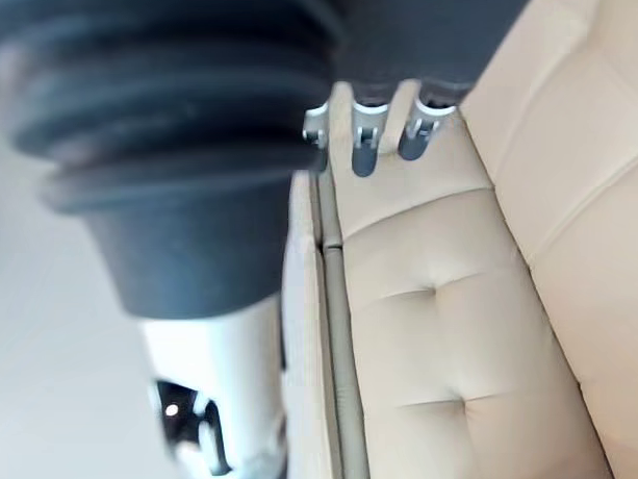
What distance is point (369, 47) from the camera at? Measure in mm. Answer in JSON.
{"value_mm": 67}
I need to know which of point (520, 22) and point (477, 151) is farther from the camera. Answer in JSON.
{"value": "point (477, 151)"}
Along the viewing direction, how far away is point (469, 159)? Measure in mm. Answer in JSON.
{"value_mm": 669}
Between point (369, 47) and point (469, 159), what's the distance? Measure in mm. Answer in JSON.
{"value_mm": 686}
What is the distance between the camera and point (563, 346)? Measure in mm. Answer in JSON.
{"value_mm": 445}
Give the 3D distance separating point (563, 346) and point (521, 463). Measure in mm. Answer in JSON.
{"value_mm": 175}
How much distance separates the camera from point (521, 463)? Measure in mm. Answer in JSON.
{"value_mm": 432}
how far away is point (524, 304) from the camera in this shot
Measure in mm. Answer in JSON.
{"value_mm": 525}
